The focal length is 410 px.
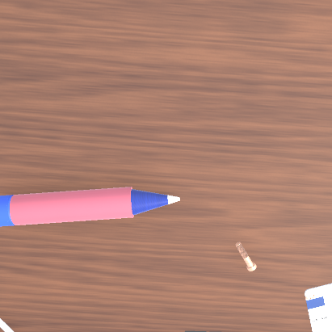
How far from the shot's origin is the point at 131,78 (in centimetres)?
24.0

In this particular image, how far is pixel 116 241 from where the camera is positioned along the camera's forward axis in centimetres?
26.8

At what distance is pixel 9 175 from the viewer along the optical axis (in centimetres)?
25.6

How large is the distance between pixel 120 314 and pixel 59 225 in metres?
0.076

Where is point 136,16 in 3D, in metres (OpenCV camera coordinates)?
(-0.016, -0.082, 0.232)

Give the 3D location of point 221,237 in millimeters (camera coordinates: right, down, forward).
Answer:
(36, 47, 267)

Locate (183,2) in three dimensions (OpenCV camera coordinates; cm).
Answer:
(1.0, -8.9, 23.0)

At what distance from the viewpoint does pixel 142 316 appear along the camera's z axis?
0.283 metres

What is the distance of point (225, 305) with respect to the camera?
0.921 ft

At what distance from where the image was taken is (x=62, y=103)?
244 mm

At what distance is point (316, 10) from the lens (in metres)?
0.230

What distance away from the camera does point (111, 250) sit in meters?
0.270

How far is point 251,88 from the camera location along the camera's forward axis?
0.793 feet
